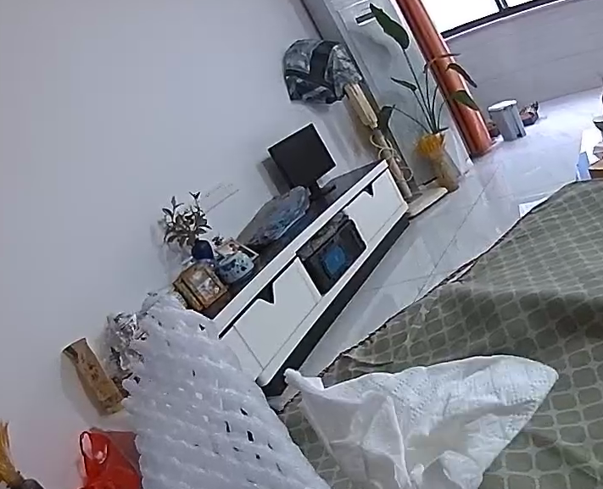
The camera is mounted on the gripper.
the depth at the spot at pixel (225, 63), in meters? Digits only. 2.65
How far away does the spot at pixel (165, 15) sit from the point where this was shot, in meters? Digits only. 2.42
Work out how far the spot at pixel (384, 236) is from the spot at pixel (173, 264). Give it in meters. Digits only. 1.11
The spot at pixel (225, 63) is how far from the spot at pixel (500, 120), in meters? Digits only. 2.00
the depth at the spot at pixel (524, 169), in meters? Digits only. 2.78
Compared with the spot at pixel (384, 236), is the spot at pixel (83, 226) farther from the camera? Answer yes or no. no
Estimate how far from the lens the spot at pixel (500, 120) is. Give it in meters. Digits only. 3.52
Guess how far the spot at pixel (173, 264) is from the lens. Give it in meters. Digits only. 2.10
